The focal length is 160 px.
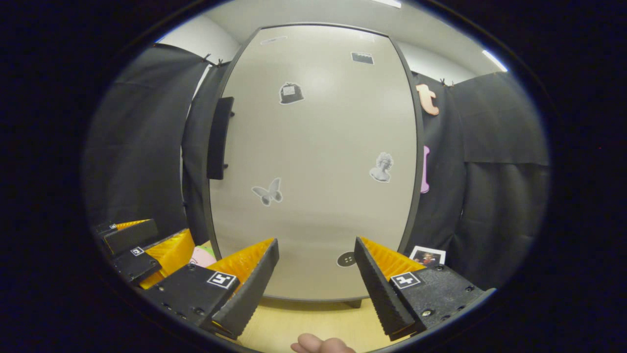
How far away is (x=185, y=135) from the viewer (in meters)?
0.648

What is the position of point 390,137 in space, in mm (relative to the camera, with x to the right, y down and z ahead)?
(124, -79, 224)

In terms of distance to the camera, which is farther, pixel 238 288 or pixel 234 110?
pixel 234 110

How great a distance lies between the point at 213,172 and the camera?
199 millimetres

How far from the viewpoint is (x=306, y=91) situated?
21.7 centimetres

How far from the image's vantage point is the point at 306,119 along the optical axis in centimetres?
22.2

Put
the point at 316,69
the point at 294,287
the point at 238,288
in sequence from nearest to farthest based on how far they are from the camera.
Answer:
the point at 238,288, the point at 316,69, the point at 294,287

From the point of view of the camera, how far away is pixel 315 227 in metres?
0.241

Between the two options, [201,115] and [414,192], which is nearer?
[414,192]

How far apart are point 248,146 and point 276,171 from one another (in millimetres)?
64

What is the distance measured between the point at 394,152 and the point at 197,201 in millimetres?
925

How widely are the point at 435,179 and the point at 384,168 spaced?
2.544 feet

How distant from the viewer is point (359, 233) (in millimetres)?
243

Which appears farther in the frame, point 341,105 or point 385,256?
point 341,105

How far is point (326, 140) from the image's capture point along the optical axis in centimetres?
22.5

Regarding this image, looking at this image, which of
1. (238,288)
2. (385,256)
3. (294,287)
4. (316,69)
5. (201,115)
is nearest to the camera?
(238,288)

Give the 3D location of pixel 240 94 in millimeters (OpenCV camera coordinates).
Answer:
(-132, -173, 216)

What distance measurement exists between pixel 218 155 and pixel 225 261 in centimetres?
17.1

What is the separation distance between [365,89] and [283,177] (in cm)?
21.8

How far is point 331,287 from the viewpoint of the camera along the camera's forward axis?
0.257 meters

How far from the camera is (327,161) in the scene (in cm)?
22.9

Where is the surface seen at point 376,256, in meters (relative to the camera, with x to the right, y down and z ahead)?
(0.051, 0.070, 0.107)

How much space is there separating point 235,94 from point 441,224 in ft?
3.483
